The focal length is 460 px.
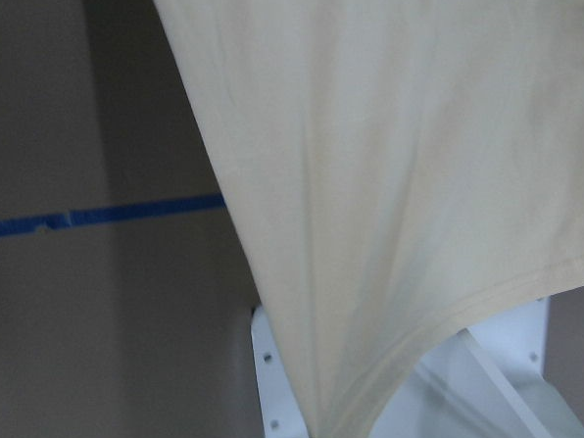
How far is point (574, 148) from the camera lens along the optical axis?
338 millimetres

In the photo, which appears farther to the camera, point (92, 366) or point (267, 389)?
point (267, 389)

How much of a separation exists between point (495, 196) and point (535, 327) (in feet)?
0.530

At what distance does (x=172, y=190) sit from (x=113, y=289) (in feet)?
0.248

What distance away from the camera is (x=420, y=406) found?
0.924 ft

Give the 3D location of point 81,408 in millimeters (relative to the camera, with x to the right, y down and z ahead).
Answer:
(-143, 129, 305)

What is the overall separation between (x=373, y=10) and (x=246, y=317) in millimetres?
218

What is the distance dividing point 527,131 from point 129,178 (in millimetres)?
276

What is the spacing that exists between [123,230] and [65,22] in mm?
127

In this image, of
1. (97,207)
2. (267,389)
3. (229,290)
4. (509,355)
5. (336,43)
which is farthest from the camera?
(509,355)

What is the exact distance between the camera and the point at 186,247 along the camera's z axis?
11.93 inches

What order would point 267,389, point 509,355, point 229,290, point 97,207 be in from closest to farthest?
point 97,207, point 229,290, point 267,389, point 509,355

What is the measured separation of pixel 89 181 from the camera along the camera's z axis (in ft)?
0.923

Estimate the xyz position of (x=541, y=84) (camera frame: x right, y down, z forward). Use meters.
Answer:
(0.182, -0.098, 0.336)

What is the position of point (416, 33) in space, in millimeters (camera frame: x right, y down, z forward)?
(78, -115, 286)

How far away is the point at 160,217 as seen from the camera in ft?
0.966

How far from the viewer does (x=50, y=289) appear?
284 millimetres

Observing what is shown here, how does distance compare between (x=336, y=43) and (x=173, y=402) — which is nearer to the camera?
(x=336, y=43)

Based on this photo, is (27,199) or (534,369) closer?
(27,199)

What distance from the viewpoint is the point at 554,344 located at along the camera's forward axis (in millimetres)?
413

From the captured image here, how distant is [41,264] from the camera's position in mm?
280

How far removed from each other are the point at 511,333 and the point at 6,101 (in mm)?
413

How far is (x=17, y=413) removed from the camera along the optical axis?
11.57 inches
